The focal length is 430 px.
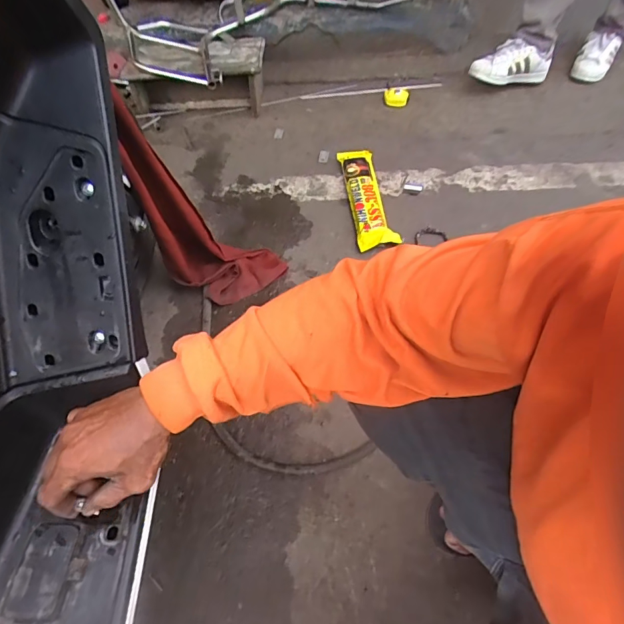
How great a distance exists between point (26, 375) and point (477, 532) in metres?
0.421

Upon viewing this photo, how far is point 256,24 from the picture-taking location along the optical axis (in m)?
1.380

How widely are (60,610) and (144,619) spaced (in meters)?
0.310

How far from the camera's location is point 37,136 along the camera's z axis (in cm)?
33.8

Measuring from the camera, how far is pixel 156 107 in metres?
1.400

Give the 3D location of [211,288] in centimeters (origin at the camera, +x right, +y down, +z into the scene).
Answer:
(-20.7, -4.9, 88.3)

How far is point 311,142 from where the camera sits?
1272 mm

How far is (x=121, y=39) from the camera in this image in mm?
1364

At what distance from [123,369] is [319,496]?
0.419 metres

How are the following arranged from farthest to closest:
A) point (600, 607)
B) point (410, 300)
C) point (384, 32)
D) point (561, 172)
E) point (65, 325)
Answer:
point (384, 32) > point (561, 172) > point (65, 325) > point (410, 300) > point (600, 607)

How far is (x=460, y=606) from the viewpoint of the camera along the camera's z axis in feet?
1.970

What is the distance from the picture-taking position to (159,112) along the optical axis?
4.655 ft

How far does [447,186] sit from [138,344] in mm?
904

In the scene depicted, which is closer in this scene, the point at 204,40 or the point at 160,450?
the point at 160,450

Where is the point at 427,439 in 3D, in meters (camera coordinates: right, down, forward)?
(0.103, 0.113, 0.381)

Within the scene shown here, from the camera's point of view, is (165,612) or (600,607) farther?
(165,612)

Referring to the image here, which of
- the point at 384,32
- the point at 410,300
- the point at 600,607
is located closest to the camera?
the point at 600,607

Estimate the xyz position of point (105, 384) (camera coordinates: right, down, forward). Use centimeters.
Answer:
(-19.3, 6.8, 40.0)

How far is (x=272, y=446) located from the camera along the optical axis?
29.43 inches

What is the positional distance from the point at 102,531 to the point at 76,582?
1.62 inches

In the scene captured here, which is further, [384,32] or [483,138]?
[384,32]

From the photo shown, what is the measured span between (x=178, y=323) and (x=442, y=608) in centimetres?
66.3

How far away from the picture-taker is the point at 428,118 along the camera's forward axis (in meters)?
1.282
